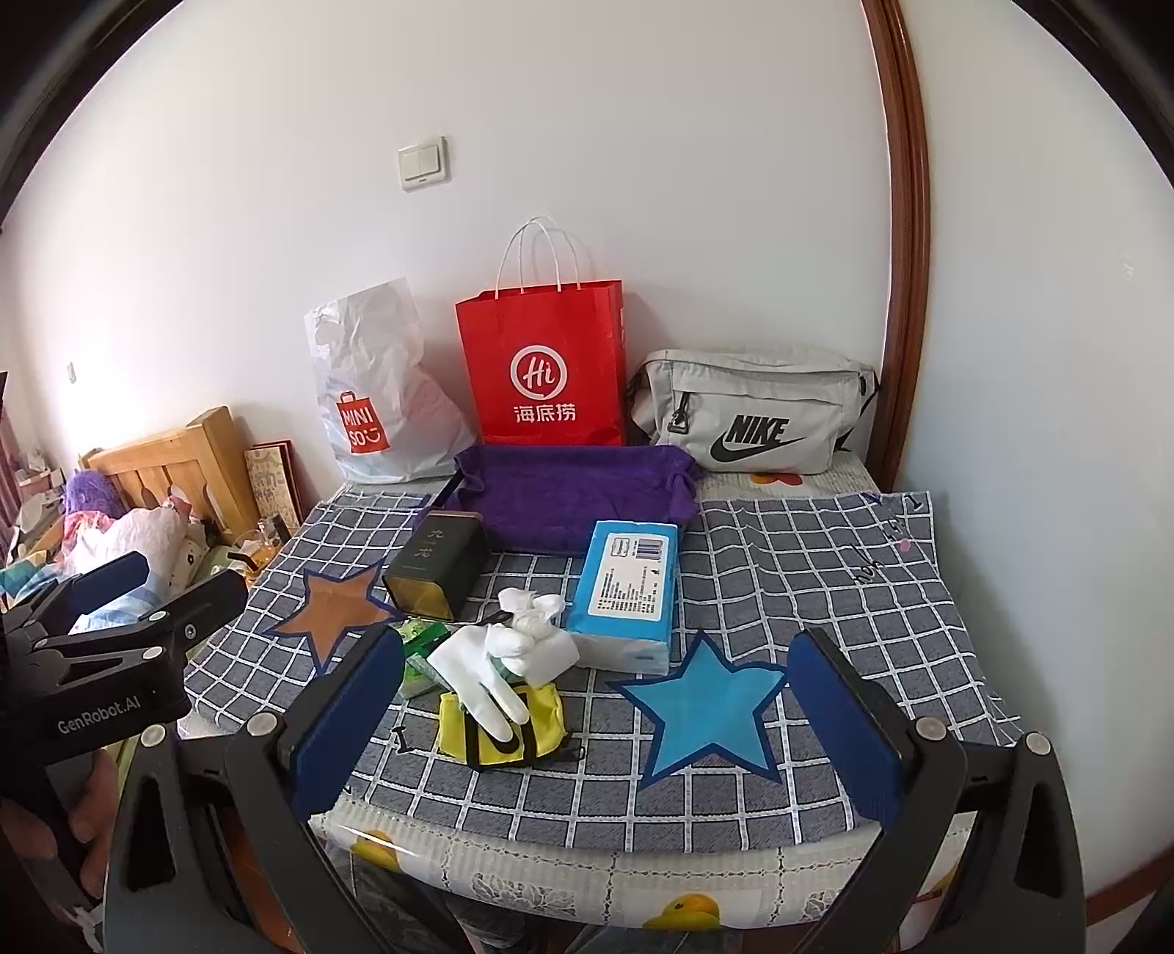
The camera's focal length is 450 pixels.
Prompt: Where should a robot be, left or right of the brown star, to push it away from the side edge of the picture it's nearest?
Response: Left.

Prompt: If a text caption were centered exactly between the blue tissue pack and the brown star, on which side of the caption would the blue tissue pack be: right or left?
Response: Right.

